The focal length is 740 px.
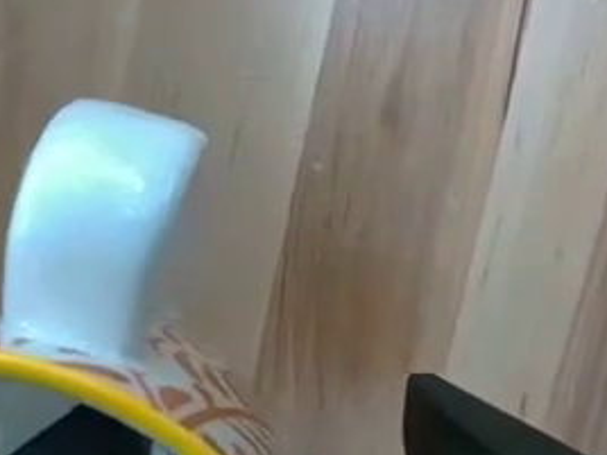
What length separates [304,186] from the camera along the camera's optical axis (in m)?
0.174

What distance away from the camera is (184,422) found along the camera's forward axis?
0.072 metres

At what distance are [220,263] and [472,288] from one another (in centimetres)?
5.9

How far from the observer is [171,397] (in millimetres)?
76

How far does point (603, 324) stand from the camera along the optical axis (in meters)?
0.179

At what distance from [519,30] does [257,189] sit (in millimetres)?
69

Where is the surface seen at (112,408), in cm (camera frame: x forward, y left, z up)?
(6.9, 1.9, -1.8)

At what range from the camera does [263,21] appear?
6.77 inches

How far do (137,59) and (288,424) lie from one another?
0.094 meters

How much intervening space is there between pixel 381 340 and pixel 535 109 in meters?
0.064

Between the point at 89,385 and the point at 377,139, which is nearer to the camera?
the point at 89,385

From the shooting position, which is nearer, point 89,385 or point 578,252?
point 89,385

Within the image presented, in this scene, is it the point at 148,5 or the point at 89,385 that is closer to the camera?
the point at 89,385

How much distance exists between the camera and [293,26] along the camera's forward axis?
0.173 metres

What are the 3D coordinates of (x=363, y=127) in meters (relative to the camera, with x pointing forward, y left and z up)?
(0.174, -0.013, 0.023)

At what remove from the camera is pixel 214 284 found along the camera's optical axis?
17.3 cm

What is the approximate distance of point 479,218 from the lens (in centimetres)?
17.7

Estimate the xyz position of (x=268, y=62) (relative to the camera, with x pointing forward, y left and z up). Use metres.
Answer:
(0.172, 0.009, 0.038)

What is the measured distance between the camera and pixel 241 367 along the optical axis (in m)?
0.174
